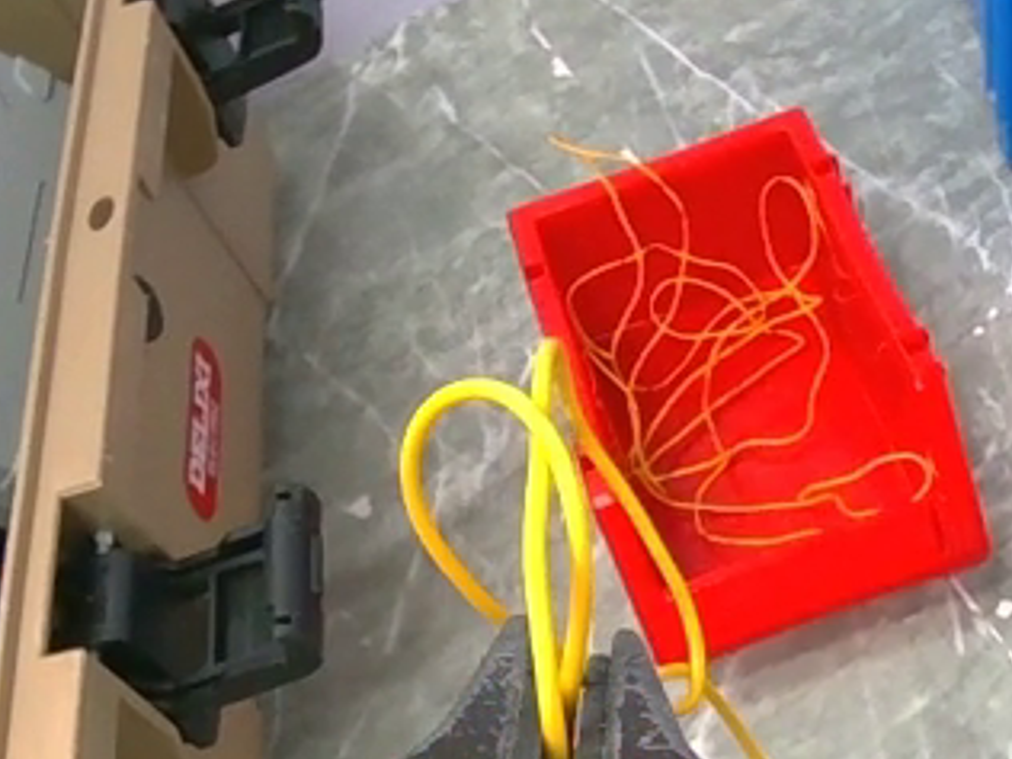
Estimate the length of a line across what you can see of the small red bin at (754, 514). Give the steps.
Actual size ≈ 18.2 cm
Edges: (659, 160), (852, 603)
Apparent size = sqrt((852 - 659)^2 + (603 - 160)^2) = 483 px
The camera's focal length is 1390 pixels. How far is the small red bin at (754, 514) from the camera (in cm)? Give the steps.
Depth = focal length * actual size / apparent size = 1390 * 18.2 / 483 = 52.4 cm
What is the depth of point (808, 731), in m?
0.48
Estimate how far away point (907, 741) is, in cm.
46.9
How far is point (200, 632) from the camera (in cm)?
39.9
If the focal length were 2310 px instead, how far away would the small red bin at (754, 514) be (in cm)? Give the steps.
Depth = focal length * actual size / apparent size = 2310 * 18.2 / 483 = 87.0 cm
